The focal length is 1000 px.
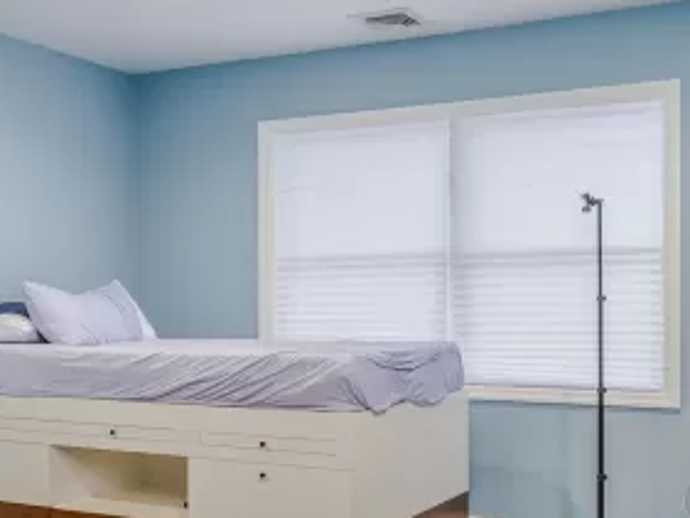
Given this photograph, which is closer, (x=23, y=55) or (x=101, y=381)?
(x=101, y=381)

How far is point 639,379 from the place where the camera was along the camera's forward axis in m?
4.46

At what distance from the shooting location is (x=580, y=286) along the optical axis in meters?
4.61

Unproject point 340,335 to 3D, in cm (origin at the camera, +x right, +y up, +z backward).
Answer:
(-2, -41, -523)

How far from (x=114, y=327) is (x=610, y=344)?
7.85ft

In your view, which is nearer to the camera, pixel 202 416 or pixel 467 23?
pixel 202 416

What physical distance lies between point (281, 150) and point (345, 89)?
1.66 ft

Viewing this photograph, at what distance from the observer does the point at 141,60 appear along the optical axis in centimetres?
558

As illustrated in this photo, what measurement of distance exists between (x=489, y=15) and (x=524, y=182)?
79 cm

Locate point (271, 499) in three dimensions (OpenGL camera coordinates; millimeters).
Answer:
(-271, -898, -3665)

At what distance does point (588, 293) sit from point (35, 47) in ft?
10.0

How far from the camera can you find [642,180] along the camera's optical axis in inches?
177

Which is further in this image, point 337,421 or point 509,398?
point 509,398

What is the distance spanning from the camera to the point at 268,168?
215 inches

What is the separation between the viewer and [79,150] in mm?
5503

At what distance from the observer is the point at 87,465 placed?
439 cm

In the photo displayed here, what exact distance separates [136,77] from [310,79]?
3.87ft

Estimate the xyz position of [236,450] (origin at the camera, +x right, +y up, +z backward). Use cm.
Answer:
(-41, -73, -376)

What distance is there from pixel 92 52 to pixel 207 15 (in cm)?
99

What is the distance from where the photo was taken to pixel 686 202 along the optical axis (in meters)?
4.38

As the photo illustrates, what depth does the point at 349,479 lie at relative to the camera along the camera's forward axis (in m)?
3.51
